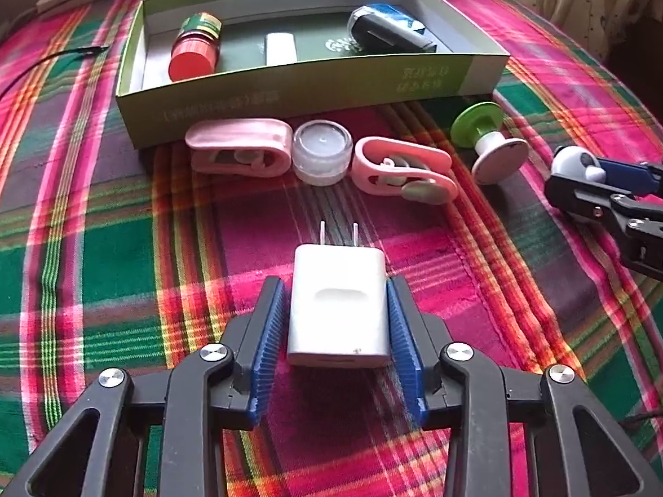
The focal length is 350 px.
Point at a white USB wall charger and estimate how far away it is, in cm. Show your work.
Position in the image: (337, 307)
Edges: (291, 292), (386, 296)
Size in pixels = √((386 − 291)² + (296 − 292)²) = 95 px
True size ≈ 3.1 cm
Depth = focal length × true size / size in pixels = 350 × 3.1 / 95 = 11.4 cm
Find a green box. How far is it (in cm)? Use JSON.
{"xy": [309, 5], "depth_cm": 26.9}
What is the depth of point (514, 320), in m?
0.127
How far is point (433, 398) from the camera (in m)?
0.066
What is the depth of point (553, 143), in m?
0.202
